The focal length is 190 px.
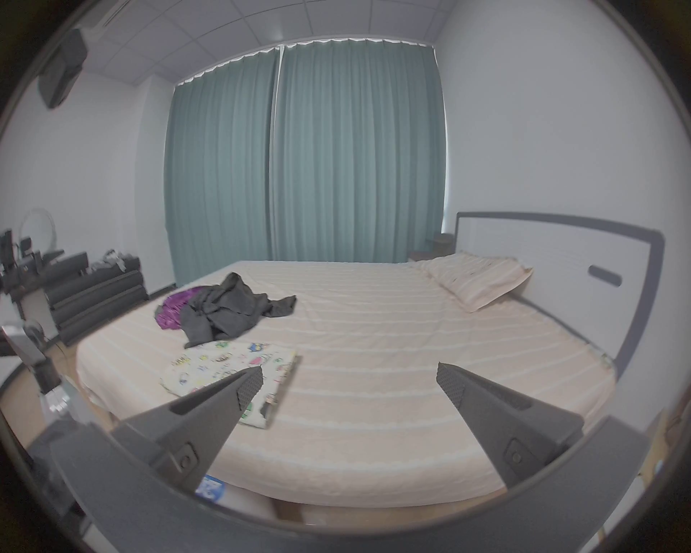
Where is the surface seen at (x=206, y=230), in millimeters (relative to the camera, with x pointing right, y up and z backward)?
(-1627, 540, -1828)

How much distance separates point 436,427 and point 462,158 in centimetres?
181.9

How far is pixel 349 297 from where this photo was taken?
0.854m

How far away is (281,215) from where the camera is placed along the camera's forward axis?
1.756 m

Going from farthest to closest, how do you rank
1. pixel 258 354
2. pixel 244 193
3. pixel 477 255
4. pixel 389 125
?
pixel 244 193 > pixel 389 125 > pixel 477 255 > pixel 258 354

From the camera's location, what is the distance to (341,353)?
0.491 metres

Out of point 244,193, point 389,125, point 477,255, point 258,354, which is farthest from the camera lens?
point 244,193

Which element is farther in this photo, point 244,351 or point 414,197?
point 414,197

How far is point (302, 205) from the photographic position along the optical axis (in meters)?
1.733

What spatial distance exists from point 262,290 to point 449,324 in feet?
2.892

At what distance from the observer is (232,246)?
188.3 cm

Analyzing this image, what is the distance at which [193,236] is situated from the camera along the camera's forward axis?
6.056ft

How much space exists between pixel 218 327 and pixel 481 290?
1047 millimetres

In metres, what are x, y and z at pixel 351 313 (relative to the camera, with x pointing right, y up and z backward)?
(0.024, -0.140, -0.713)

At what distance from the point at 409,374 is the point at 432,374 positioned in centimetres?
6.0

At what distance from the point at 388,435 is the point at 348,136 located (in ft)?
6.668

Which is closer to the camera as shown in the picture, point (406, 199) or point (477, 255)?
point (477, 255)

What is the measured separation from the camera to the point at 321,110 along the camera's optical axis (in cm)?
142.7

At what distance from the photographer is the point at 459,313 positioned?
2.243ft

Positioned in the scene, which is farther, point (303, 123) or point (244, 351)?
point (303, 123)

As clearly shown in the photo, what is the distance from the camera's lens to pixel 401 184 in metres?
1.650

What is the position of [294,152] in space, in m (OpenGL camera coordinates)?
(-0.493, 1.209, -1.566)

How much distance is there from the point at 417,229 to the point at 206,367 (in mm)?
1949
